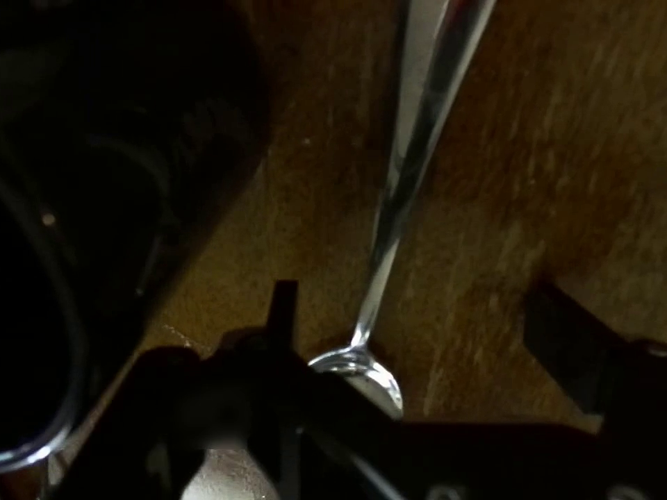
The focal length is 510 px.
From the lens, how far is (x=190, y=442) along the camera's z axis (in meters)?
0.111

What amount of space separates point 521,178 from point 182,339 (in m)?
0.134

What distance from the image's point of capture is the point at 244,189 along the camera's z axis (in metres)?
0.155

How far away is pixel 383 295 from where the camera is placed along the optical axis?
0.560 feet

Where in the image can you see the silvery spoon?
(388,235)

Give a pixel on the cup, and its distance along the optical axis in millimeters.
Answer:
(172, 167), 89 millimeters

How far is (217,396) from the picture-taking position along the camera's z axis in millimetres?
112

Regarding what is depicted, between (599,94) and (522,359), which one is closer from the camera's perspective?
(599,94)

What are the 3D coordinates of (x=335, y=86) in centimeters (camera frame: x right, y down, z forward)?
(0.0, -4.4, 13.8)

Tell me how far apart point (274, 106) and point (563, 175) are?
82 mm

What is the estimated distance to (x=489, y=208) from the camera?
15.0 cm

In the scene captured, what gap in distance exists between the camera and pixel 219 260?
0.566 ft

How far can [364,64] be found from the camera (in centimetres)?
13.4

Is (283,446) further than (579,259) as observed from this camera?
No

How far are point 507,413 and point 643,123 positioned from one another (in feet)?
0.361

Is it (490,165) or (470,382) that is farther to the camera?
(470,382)

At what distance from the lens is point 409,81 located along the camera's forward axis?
0.134m

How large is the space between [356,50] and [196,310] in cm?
10.7

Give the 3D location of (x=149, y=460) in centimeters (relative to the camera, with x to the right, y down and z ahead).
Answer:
(-3.0, 3.4, 8.2)
